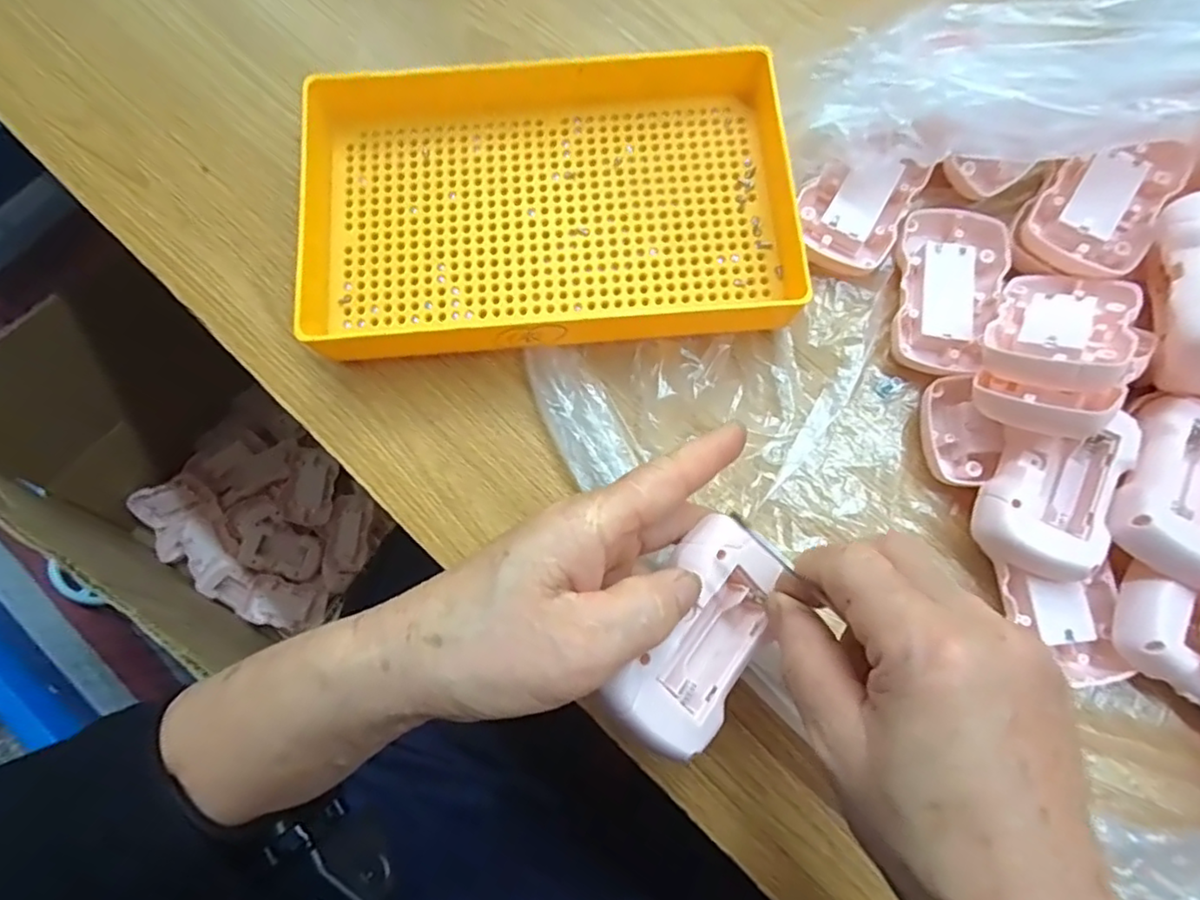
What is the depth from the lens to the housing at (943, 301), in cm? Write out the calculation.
Opposite edges: (945, 207), (945, 375)
Actual size across the view ≈ 8.8 cm
Apparent size = 375 - 207 = 168 px
Focal length ≈ 620 px
Distance from the camera = focal length · actual size / apparent size = 620 · 8.8 / 168 = 32.5 cm
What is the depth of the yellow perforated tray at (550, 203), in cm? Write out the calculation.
Opposite edges: (298, 226), (796, 193)
Actual size across the view ≈ 26.5 cm
Apparent size = √((796 - 298)² + (226 - 193)²) = 499 px
Distance from the camera = focal length · actual size / apparent size = 620 · 26.5 / 499 = 32.9 cm
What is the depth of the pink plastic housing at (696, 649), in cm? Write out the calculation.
Opposite edges: (749, 529), (642, 741)
Actual size across the view ≈ 9.1 cm
Apparent size = √((749 - 642)² + (741 - 529)²) = 237 px
Distance from the camera = focal length · actual size / apparent size = 620 · 9.1 / 237 = 23.8 cm
